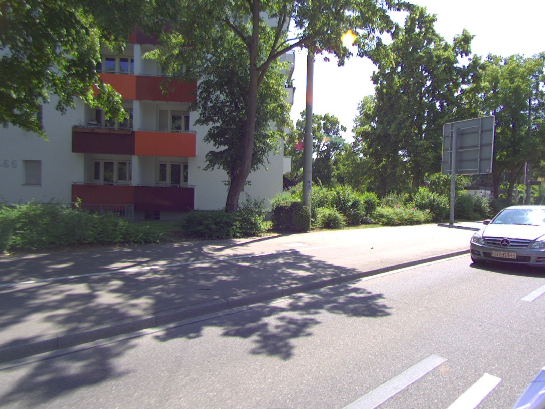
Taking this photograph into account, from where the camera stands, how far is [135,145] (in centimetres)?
1688

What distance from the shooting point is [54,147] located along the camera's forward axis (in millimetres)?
16981

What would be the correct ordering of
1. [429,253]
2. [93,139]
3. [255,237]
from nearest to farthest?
[429,253], [255,237], [93,139]

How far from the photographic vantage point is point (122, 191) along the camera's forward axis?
16.9 metres

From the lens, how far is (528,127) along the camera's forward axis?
32.2 metres

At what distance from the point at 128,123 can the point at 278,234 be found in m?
9.92

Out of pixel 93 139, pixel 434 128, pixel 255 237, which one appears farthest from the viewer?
pixel 434 128

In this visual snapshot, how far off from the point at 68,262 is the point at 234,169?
6307mm

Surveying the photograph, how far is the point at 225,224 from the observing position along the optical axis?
10597 mm

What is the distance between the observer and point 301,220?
1253cm

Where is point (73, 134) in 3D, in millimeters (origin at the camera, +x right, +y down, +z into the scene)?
(-9647, -3259, 16643)

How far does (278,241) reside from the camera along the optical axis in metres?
9.97

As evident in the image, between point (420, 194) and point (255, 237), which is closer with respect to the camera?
point (255, 237)

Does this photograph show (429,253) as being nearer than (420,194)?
Yes

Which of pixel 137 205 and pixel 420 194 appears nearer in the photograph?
pixel 137 205

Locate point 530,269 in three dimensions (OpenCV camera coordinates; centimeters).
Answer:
(567, 137, 730)

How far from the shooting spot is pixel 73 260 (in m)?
6.63

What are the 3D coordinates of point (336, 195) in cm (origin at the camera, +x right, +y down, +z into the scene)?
(303, -39, 1584)

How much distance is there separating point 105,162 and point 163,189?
551 cm

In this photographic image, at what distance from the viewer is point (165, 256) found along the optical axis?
7.37 metres

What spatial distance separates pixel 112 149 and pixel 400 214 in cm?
1456

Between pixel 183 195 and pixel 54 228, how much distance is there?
9.29m

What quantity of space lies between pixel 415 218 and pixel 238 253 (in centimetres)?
1290
